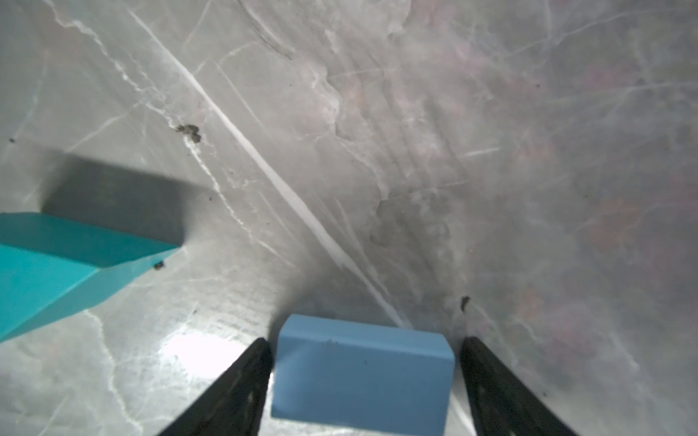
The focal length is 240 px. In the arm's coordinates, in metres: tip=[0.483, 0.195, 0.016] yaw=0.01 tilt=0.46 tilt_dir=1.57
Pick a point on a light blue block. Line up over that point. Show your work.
Light blue block: at (362, 373)
Going straight down, the gripper lands at: (366, 356)
Error right in the picture ≈ -0.002 m
Error up in the picture ≈ 0.004 m
Picture right, in the arm's axes = (cos(yaw), sin(yaw)) = (cos(0.01), sin(0.01)) = (1.000, 0.010)
Picture up, in the arm's axes = (-sin(yaw), cos(yaw)) = (-0.010, 1.000)
Move = error right · picture right + error up · picture up = -0.002 · (1.000, 0.010) + 0.004 · (-0.010, 1.000) = (-0.002, 0.004) m
Target = tip + move = (0.483, 0.195) + (-0.002, 0.004) = (0.481, 0.199) m
Distance to move = √((-0.002)² + 0.004²) = 0.004 m
Lined up already (within 0.02 m)? 0.004 < 0.02, so yes
